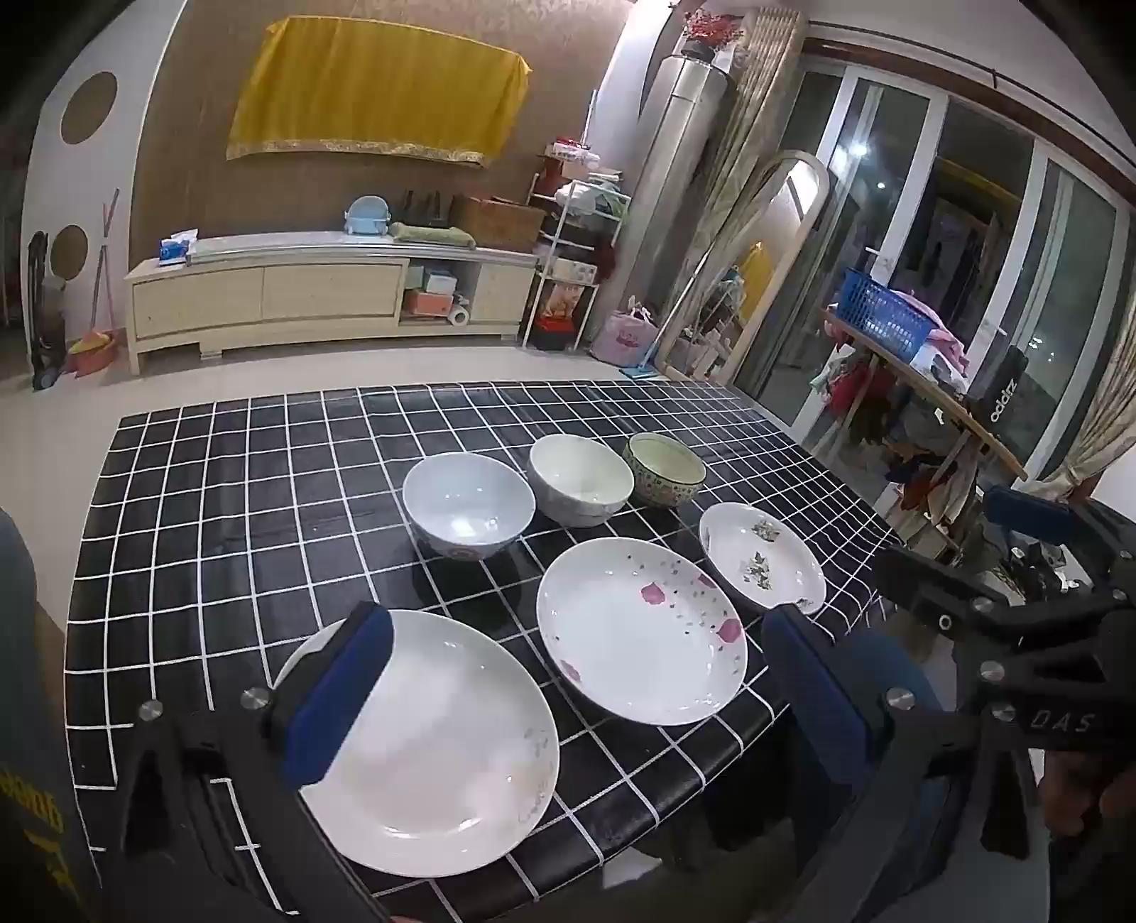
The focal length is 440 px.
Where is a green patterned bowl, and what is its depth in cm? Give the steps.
Position in the image: (664, 469)
Opposite edges: (623, 452), (698, 490)
Apparent span = √((698 − 623)² + (490 − 452)²) = 84 px
Actual span ≈ 9.5 cm
Distance = focal length × actual span ÷ apparent span = 440 × 9.5 ÷ 84 = 49.8 cm
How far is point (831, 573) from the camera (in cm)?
51.3
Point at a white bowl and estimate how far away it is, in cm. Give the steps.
Position in the image: (579, 480)
Opposite edges: (526, 469), (629, 496)
Apparent span = √((629 − 526)² + (496 − 469)²) = 106 px
Actual span ≈ 10.6 cm
Distance = focal length × actual span ÷ apparent span = 440 × 10.6 ÷ 106 = 44.0 cm
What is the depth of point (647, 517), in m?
0.494
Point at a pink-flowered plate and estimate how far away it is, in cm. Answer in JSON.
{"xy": [640, 632], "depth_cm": 35.2}
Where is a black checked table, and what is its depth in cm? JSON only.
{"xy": [214, 498], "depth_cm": 30.6}
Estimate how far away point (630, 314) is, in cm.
203.6
